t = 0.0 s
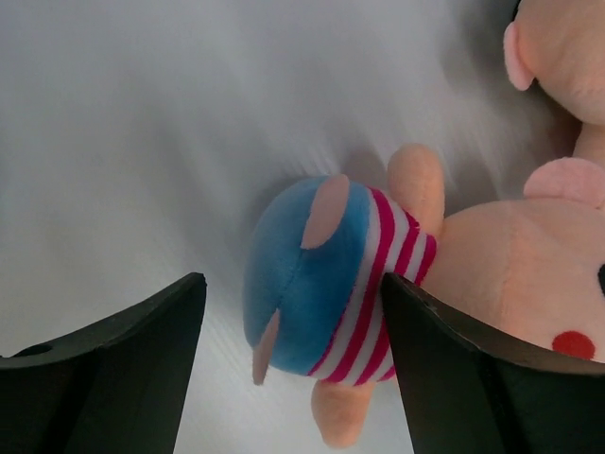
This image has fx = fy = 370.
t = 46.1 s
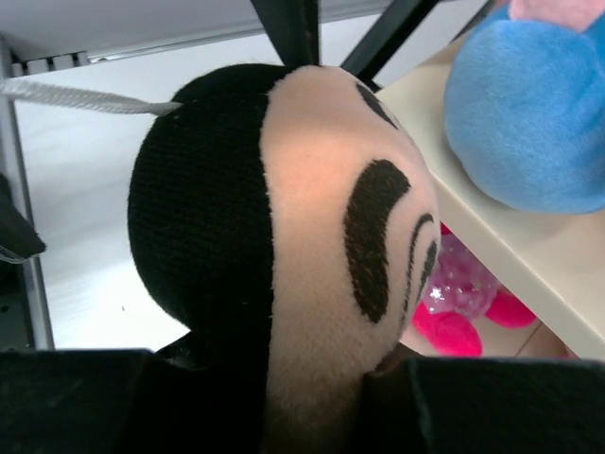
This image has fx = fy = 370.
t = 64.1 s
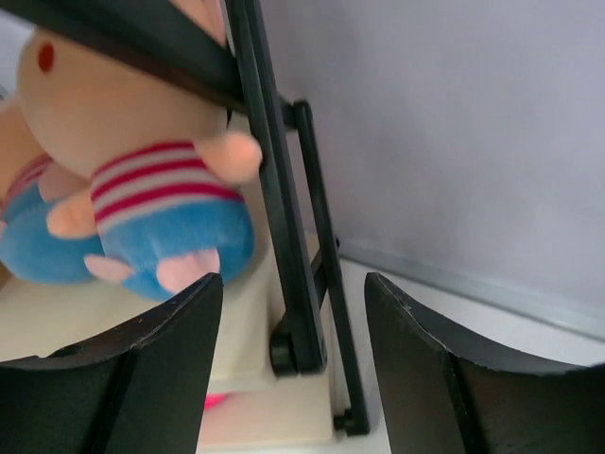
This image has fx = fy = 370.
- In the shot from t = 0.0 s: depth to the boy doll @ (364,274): 13.5 cm.
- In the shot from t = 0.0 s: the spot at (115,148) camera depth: 18.6 cm.
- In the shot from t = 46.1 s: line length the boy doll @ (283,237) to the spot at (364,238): 1.3 cm.
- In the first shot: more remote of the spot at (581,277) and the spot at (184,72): The spot at (184,72).
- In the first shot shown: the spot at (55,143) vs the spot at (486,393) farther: The spot at (55,143).
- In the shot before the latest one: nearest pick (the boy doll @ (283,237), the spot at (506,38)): The boy doll @ (283,237).
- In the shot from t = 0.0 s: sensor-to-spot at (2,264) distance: 18.5 cm.
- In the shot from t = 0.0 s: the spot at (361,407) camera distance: 15.9 cm.
